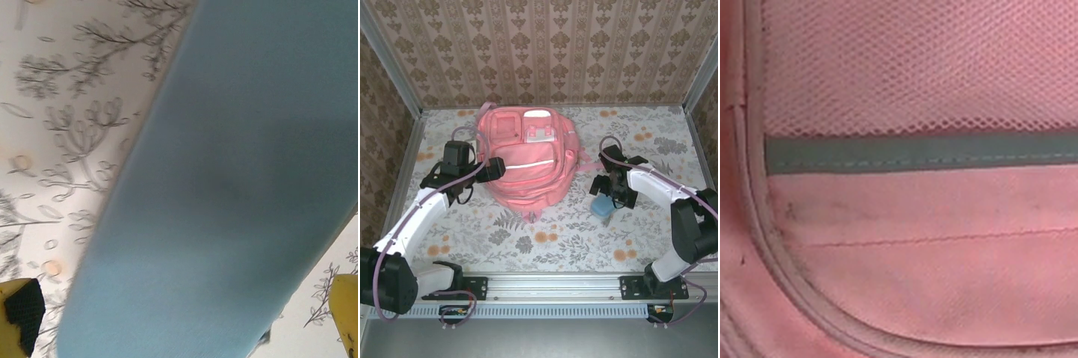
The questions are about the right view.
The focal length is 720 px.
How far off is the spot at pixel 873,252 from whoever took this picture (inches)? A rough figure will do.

Around 7in.

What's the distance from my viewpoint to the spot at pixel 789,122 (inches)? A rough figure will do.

About 7in from the camera.

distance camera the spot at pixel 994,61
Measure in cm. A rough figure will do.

Its depth is about 20cm.

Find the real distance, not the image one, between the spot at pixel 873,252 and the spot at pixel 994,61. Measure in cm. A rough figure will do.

Around 7cm.

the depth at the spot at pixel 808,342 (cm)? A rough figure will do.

It's about 19cm away.

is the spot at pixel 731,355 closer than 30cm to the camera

Yes

